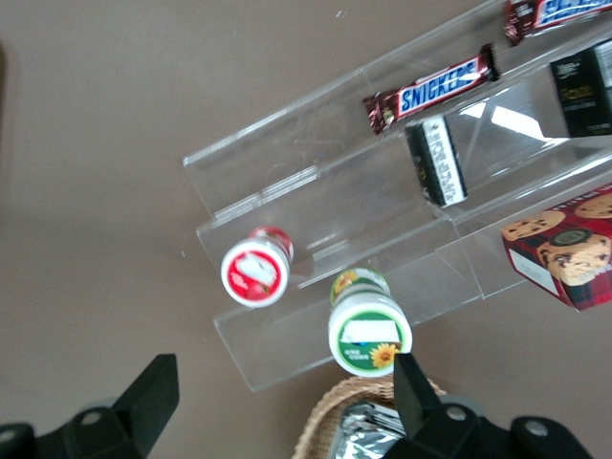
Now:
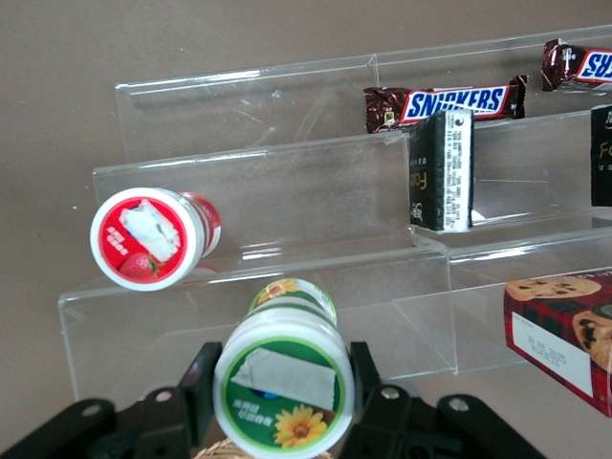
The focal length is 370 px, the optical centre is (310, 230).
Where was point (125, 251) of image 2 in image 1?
[246, 287]
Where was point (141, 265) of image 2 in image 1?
[258, 291]
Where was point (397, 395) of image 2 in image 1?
on the gripper
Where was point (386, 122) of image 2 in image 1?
[387, 121]
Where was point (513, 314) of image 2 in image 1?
[510, 250]
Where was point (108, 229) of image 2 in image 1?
[232, 276]
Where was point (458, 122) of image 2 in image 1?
[434, 127]
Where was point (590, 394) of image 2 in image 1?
[557, 294]
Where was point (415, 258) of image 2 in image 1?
[431, 231]
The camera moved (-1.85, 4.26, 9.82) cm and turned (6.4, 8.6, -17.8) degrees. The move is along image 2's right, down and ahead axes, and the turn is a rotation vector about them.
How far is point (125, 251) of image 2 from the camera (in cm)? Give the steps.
Same point in image 1: (246, 287)
Lens distortion: small
With the camera's turn undone = (246, 287) rotated by (-6.4, -8.6, 17.8) degrees = (163, 300)
Shift in y = 300 − 251 = 49 px
Pixels from centre = 300 − 230 = 70 px
Depth = (focal length × move down − pixels from centre × move ahead) / shift = (370 × 4.26 − 70 × 9.82) / 49 = (1576.2 − 687.4) / 49 = 888.8 / 49 = 18.1 cm
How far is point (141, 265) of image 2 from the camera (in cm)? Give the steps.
Same point in image 1: (258, 291)
Lens distortion: small
With the camera's turn undone = (258, 291) rotated by (-6.4, -8.6, 17.8) degrees = (175, 308)
Shift in y = 308 − 265 = 43 px
Pixels from centre = 308 − 230 = 78 px
Depth = (focal length × move down − pixels from centre × move ahead) / shift = (370 × 4.26 − 78 × 9.82) / 43 = (1576.2 − 765.96) / 43 = 810.24 / 43 = 18.8 cm
